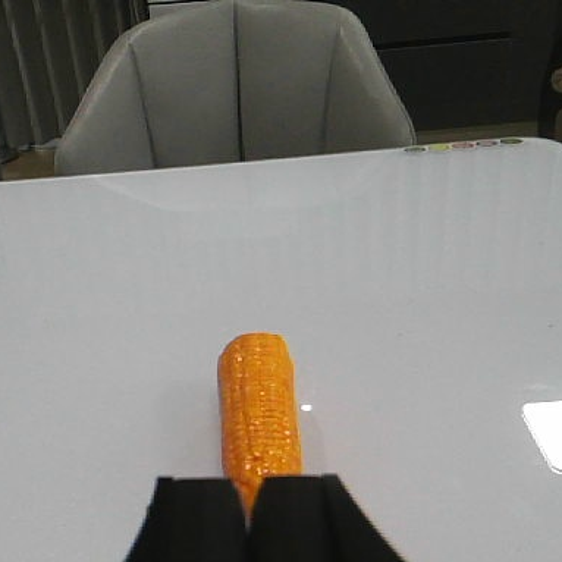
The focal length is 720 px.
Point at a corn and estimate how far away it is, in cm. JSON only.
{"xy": [260, 410], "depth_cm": 36.4}
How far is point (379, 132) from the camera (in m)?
0.924
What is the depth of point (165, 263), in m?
0.633
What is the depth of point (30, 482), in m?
0.391
